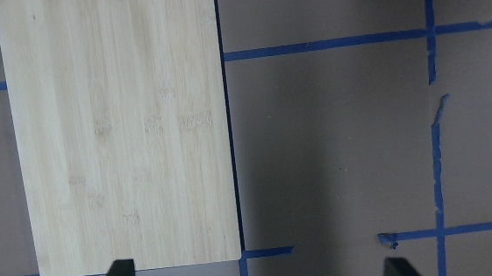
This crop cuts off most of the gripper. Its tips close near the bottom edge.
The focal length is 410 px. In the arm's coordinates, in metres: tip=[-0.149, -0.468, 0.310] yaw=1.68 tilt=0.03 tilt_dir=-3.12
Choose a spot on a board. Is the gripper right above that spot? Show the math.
Board: pixel (113, 68)
Spot straight below the gripper: (236, 150)
Error right in the picture ≈ -0.136 m
Error up in the picture ≈ 0.097 m
Picture right, in the arm's axes = (cos(yaw), sin(yaw)) = (cos(1.68), sin(1.68)) = (-0.109, 0.994)
Picture up, in the arm's axes = (-sin(yaw), cos(yaw)) = (-0.994, -0.109)
Move = error right × picture right + error up × picture up = -0.136 × (-0.109, 0.994) + 0.097 × (-0.994, -0.109) = (-0.082, -0.146) m
Goal = tip + move = (-0.149, -0.468) + (-0.082, -0.146) = (-0.231, -0.614) m
Length of the move = √((-0.082)² + (-0.146)²) = 0.167 m
Lined up (within 0.02 m)? 0.167 ≥ 0.02, so no
